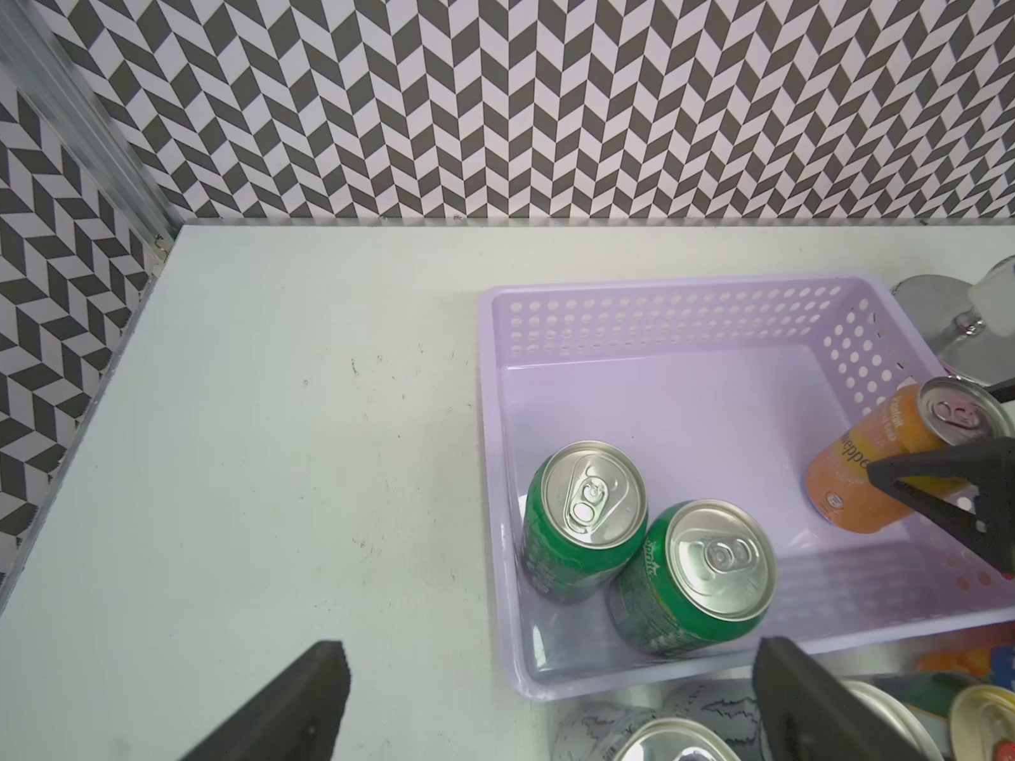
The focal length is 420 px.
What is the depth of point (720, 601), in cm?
19.6
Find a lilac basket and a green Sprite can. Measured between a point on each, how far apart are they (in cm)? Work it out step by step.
Lilac basket: pixel (715, 373), depth ≈ 40.0 cm
Green Sprite can: pixel (584, 516), depth ≈ 21.2 cm
Offset across the image ≈ 16.8 cm
Depth offset = 40.0 - 21.2 = 18.8 cm
Distance = √(offset across the image² + depth offset²) = √(16.8² + 18.8²) = 25.2 cm
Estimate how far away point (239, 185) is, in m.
0.459
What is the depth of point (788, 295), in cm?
37.0
